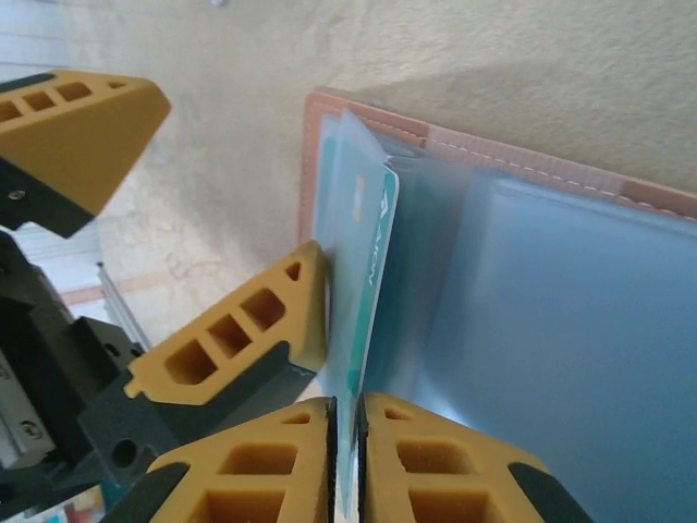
For the spot at <185, 243> and the spot at <327, 465>, whose distance to the camera is larger? Format: JSON -> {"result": "spot at <185, 243>"}
How far is the spot at <62, 92> from me, looking through this camera (cm)? Format: JSON -> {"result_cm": 15.8}
How far apart are the spot at <62, 92> and the spot at <696, 158> in real space, point to point (cm)? Format: JSON -> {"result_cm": 19.0}
Is the spot at <522, 77> in front of the spot at <283, 83>, as seen from the camera? Format: JSON -> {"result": true}
Can you tell how far the spot at <628, 507> is from the camera (cm)? Format: JSON -> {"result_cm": 8.4}
From this vantage point, how far off is the spot at <696, 158> (cm)? Format: JSON -> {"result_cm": 6.7}
